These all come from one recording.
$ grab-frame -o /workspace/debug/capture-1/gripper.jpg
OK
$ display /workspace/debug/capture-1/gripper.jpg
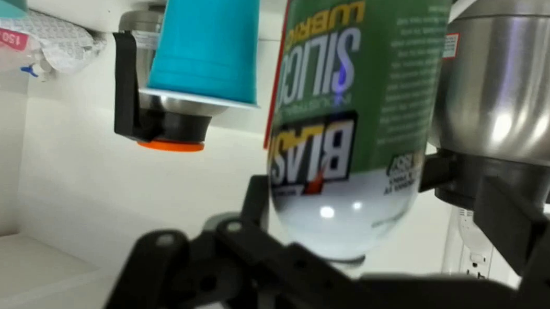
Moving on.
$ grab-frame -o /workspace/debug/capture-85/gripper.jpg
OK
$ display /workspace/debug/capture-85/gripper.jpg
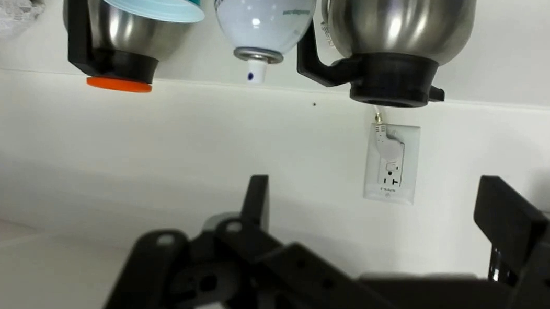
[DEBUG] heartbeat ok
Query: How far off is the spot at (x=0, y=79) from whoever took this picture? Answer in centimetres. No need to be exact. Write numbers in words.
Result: Eighty-four centimetres.
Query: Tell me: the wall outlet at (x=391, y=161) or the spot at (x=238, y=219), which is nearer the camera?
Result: The spot at (x=238, y=219).
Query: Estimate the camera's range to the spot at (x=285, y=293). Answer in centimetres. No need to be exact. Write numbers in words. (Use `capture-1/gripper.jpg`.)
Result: Nine centimetres.
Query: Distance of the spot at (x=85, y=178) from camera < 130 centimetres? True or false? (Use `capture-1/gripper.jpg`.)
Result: True.
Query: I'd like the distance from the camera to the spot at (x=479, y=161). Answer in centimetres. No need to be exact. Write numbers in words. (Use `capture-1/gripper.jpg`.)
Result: Thirty centimetres.
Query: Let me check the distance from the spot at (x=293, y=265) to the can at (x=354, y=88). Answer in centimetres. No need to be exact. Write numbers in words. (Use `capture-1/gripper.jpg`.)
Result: Seven centimetres.
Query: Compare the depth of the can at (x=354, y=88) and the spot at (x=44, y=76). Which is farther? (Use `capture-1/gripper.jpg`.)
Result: The spot at (x=44, y=76).
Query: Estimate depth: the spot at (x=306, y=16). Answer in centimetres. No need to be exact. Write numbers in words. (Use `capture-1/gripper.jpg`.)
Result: Fourteen centimetres.
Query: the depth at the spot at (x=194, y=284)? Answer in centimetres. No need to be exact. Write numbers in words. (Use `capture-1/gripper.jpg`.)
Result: Eleven centimetres.
